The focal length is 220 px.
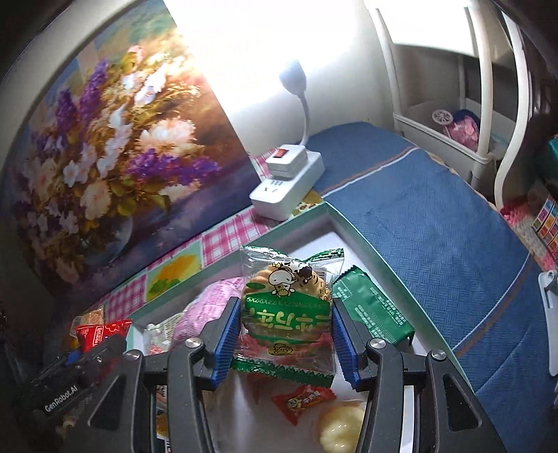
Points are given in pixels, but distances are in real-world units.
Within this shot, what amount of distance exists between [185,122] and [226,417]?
0.333 meters

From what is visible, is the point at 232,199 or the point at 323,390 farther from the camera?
the point at 232,199

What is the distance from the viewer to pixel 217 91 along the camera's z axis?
0.949 ft

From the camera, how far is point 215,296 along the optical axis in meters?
0.167

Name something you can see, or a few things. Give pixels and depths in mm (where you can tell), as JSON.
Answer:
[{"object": "dark green packet", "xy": [373, 307], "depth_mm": 138}, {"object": "green-and-clear biscuit packet", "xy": [288, 307]}, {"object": "pink packet", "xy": [209, 303], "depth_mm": 159}, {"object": "pale green tray", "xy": [350, 229], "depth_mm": 189}, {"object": "small red sachet", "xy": [302, 401], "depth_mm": 121}]

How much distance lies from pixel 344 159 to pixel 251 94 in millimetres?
202

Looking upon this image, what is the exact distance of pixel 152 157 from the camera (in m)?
0.236

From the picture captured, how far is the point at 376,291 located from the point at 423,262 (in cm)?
6.9

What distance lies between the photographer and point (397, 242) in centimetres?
18.9

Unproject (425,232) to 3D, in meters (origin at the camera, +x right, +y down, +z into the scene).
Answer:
(0.146, -0.012, 0.182)

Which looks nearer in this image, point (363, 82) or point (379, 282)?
point (379, 282)

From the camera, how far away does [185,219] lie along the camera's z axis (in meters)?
0.293

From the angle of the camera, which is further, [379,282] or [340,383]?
[379,282]

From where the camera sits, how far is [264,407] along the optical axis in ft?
0.455

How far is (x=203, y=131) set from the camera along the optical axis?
0.777 feet

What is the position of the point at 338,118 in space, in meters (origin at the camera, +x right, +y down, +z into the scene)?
(0.115, -0.258, 0.371)

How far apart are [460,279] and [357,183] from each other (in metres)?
0.171

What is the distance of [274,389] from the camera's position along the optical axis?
146 millimetres
